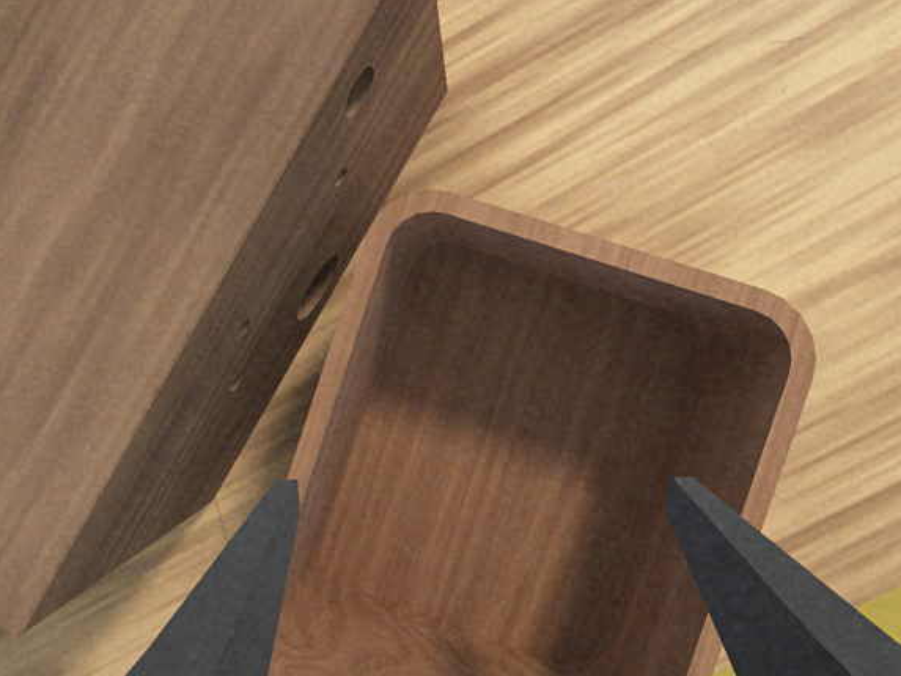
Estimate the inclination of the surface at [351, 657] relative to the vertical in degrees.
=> approximately 0 deg
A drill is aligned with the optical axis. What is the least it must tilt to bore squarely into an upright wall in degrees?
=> approximately 87 deg
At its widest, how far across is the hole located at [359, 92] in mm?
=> approximately 10 mm
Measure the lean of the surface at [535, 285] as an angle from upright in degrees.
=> approximately 90 deg
